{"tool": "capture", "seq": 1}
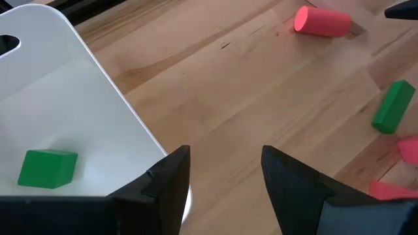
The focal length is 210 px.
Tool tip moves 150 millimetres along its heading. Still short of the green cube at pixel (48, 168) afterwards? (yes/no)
No.
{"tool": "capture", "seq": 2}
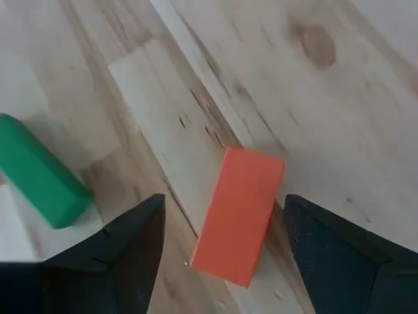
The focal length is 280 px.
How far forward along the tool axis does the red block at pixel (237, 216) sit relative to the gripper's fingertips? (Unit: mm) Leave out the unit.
19
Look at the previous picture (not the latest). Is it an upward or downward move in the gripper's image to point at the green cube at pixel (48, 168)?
down
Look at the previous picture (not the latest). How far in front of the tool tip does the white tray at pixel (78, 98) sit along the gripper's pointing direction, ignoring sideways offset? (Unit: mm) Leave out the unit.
122
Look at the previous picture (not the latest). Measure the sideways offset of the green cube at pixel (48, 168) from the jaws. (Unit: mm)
156 left
